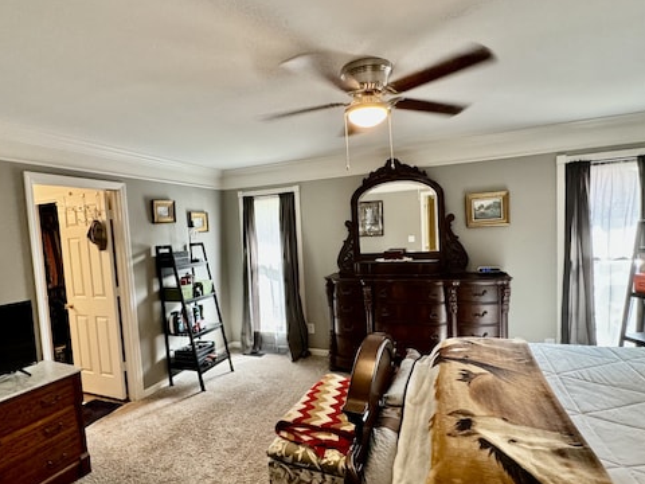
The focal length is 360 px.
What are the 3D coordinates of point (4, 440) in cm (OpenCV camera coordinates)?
(-183, 114, 194)

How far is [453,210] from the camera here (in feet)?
12.4

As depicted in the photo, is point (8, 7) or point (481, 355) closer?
point (8, 7)

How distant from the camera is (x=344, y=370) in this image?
3832 millimetres

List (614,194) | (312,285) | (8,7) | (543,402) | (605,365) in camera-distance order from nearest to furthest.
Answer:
1. (8,7)
2. (543,402)
3. (605,365)
4. (614,194)
5. (312,285)

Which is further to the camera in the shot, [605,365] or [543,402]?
[605,365]

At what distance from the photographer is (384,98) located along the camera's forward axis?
216cm

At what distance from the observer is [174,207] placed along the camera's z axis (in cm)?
389

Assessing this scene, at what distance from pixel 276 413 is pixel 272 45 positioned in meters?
2.77

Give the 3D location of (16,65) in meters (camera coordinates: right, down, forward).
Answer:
(-1.43, -0.82, 1.64)

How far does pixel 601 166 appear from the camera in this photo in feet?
10.8

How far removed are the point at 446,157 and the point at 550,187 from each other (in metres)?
0.98

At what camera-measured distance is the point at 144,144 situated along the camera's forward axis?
313 centimetres

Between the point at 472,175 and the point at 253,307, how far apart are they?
9.81 feet

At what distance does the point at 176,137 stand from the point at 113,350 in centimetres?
212

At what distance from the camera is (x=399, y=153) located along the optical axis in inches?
153

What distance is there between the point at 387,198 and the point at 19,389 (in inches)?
135

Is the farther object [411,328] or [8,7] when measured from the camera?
[411,328]

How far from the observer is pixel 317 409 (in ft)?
6.50

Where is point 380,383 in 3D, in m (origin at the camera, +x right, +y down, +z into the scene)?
(0.30, 0.74, 1.83)

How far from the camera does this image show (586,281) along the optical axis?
3306mm

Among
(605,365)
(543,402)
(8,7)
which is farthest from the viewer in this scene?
(605,365)

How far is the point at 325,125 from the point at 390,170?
3.94ft
